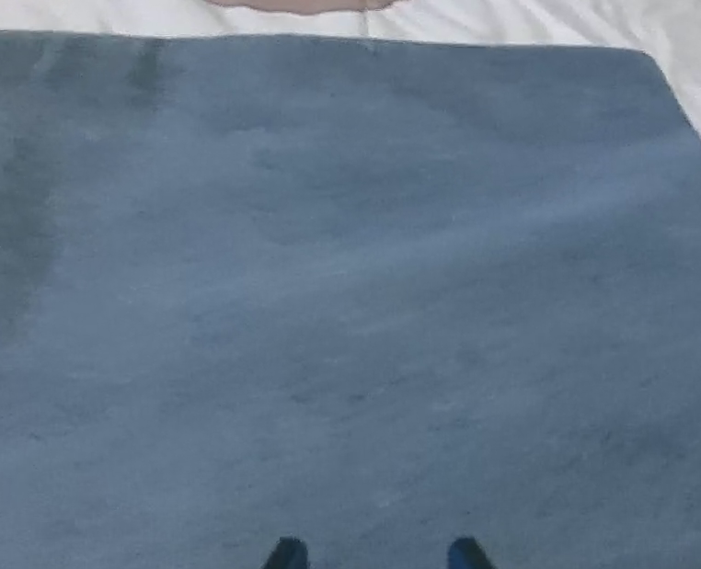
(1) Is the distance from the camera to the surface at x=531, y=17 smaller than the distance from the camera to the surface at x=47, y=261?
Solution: no
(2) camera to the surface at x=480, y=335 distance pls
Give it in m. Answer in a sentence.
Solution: The surface at x=480, y=335 appears at a camera distance of 0.195 m.
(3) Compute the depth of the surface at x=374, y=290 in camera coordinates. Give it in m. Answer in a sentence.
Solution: Judging by eye, the surface at x=374, y=290 is 0.203 m from the camera.
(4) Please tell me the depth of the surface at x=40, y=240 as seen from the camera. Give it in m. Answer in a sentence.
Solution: In this image, the depth of the surface at x=40, y=240 is roughly 0.192 m.
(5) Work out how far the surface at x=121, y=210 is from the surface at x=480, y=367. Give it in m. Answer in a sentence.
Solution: From the surface at x=121, y=210 to the surface at x=480, y=367 it is 0.120 m.
